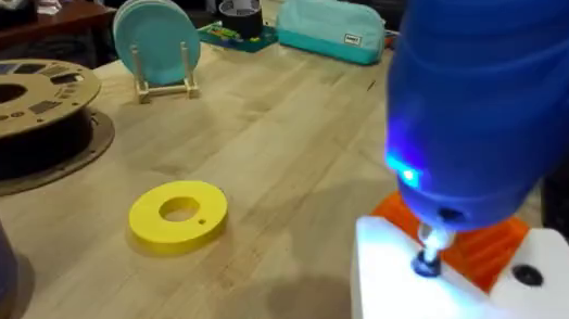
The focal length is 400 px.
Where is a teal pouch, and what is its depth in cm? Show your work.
Pixel: (318, 24)
Opposite edges: (277, 13), (384, 40)
Size in the image = √((384 − 277)² + (40 − 13)²) = 110 px
True size ≈ 22.4 cm
Distance from the camera = focal length × true size ÷ size in the image = 400 × 22.4 ÷ 110 = 81.5 cm
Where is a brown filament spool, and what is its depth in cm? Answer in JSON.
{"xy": [38, 111], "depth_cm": 40.8}
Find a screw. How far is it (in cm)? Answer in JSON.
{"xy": [429, 263], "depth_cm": 12.6}
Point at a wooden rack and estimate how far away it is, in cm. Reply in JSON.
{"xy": [142, 91], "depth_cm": 57.4}
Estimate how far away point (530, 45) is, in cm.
9.0
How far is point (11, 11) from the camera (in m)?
1.06
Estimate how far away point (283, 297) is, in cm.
32.8
